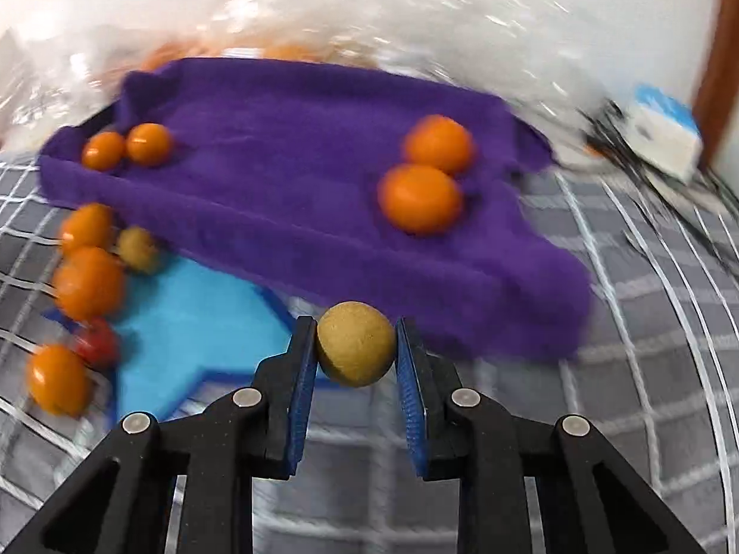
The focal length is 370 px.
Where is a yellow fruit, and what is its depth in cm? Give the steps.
Pixel: (356, 338)
Endpoints: (356, 301), (356, 387)
Size in pixels = 387 − 301 = 86 px
Physical size ≈ 2.6 cm
Distance = focal length × physical size ÷ size in pixels = 370 × 2.6 ÷ 86 = 11.2 cm
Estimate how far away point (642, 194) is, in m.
0.251
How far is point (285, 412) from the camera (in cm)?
7.4
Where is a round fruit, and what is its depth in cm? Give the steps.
Pixel: (420, 199)
Endpoints: (378, 199), (462, 199)
Size in pixels = 462 − 378 = 84 px
Physical size ≈ 4.5 cm
Distance = focal length × physical size ÷ size in pixels = 370 × 4.5 ÷ 84 = 19.8 cm
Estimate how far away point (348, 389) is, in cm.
14.1
